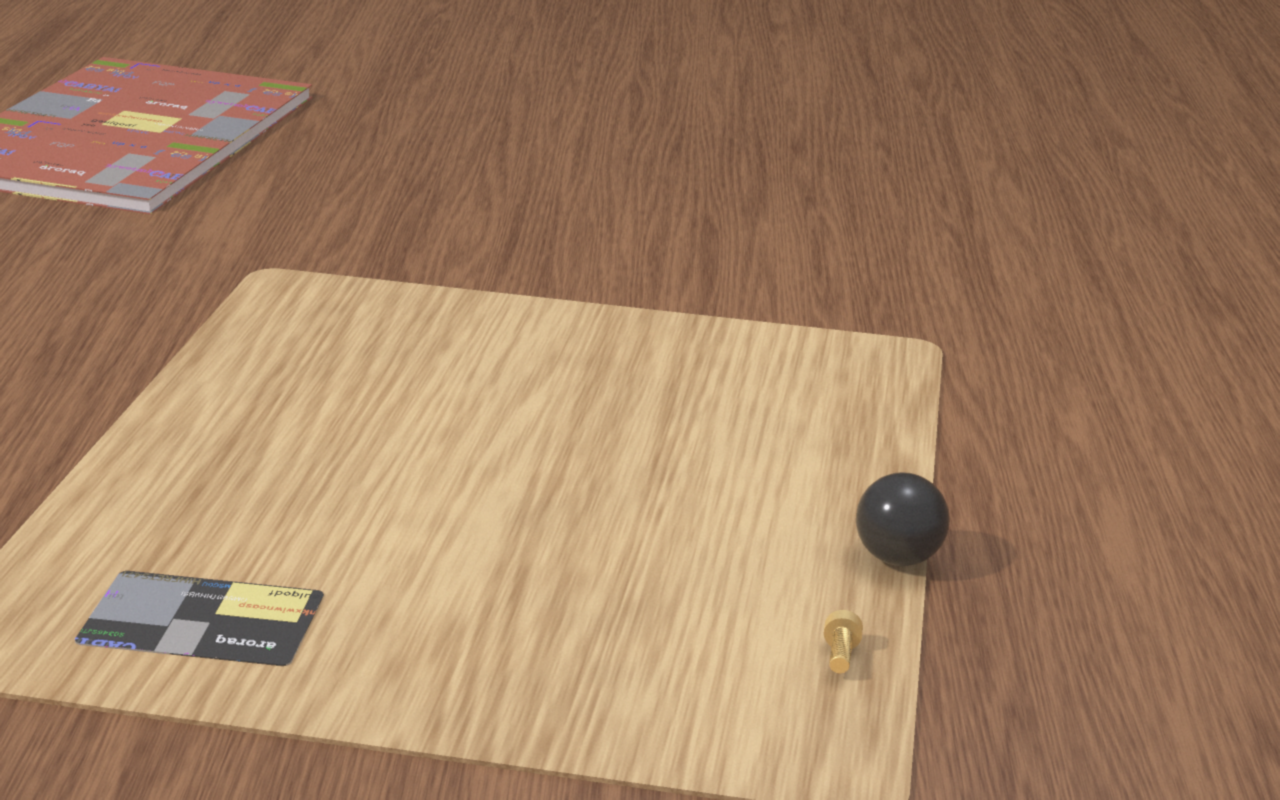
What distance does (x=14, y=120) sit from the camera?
1.27 meters

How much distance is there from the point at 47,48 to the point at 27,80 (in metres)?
0.08

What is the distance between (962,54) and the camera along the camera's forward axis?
60.23 inches

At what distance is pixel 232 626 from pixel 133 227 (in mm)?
436

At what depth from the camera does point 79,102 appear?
1305 mm

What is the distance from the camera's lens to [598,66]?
4.791ft

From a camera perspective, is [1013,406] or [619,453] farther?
[1013,406]

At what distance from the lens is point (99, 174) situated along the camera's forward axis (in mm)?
1189

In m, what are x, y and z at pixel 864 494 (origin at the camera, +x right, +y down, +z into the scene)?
(0.095, 0.040, 0.832)

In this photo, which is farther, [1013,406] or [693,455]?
[1013,406]

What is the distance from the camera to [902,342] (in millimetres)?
1042

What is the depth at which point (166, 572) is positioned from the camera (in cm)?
80.9

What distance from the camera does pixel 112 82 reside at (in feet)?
4.41

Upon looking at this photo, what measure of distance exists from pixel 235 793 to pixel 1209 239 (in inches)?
29.49

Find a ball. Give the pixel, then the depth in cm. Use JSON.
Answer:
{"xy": [902, 519], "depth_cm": 81.5}

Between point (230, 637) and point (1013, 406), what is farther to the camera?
point (1013, 406)

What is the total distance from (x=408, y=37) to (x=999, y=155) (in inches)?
18.57

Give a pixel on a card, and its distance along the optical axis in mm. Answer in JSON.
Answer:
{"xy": [201, 618], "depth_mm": 778}

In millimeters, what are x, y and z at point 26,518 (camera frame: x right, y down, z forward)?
(-265, 51, 846)
